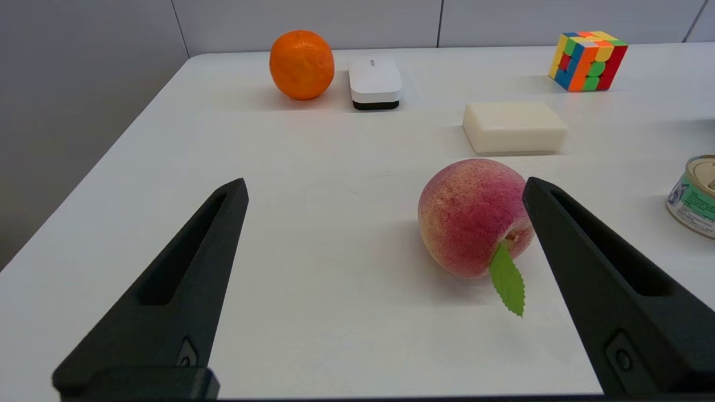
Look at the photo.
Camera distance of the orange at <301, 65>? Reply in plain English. The estimated depth of the orange at <301, 65> from the camera is 16.1 inches.
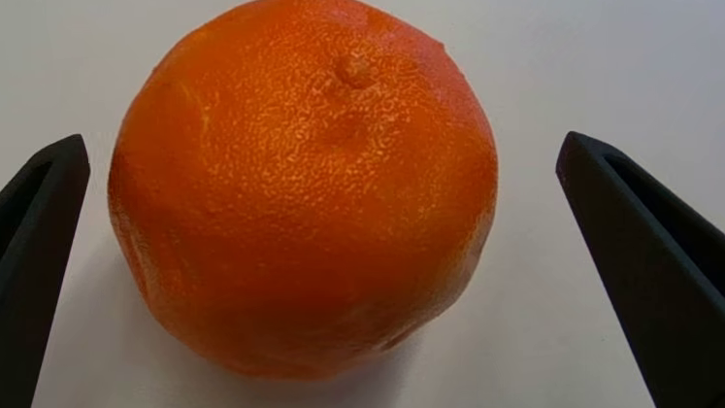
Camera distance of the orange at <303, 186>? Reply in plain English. The estimated depth of the orange at <303, 186> from the camera is 3.7 inches.
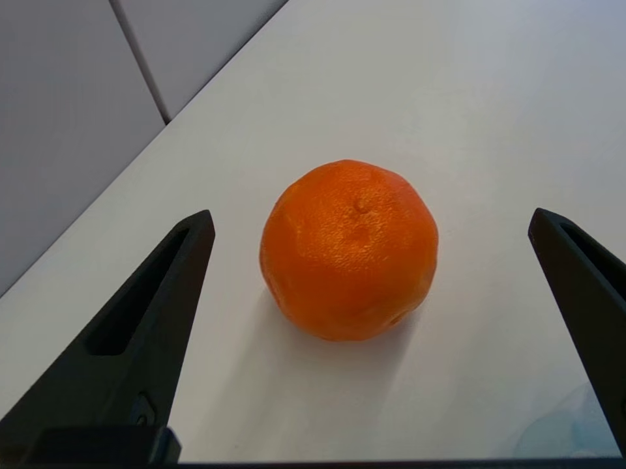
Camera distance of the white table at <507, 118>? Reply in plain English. The estimated depth of the white table at <507, 118> from the camera is 10.7 inches.
